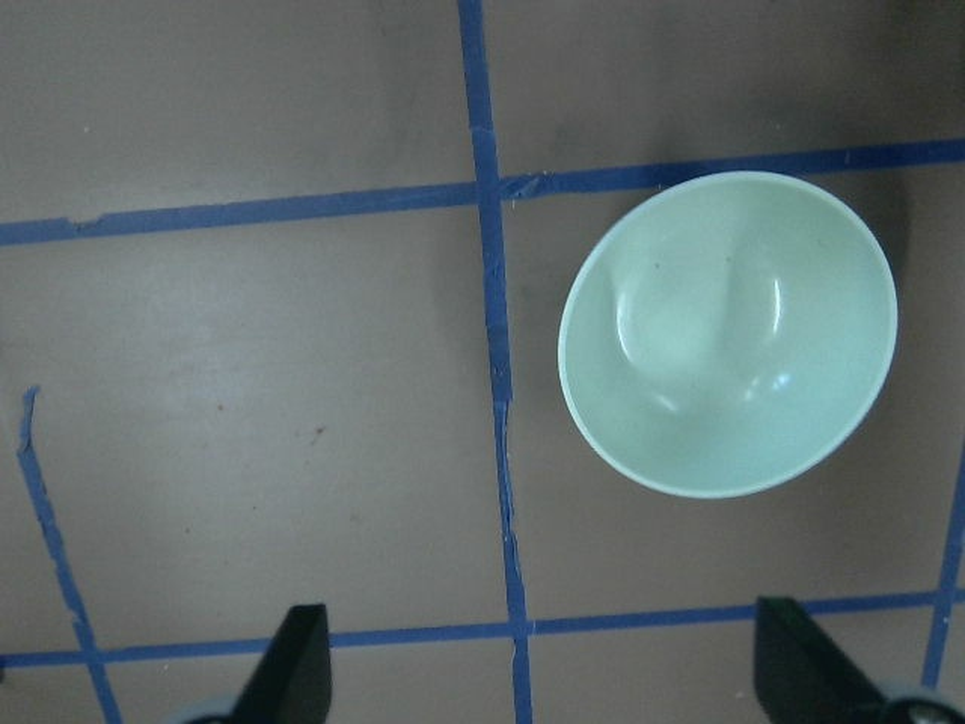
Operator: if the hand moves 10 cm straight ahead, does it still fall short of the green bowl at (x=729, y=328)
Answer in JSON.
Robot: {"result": true}
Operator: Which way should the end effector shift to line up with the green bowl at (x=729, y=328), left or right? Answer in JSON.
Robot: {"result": "right"}
